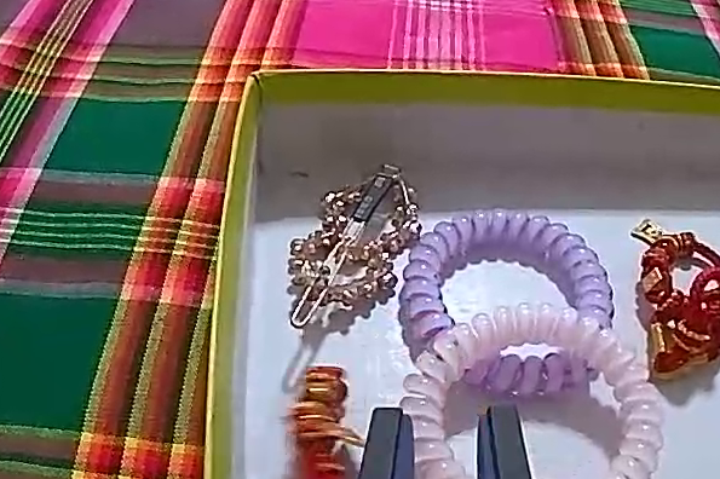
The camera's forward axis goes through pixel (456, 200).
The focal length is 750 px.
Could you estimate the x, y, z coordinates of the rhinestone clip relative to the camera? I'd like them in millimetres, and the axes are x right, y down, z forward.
(-25, 1, 187)
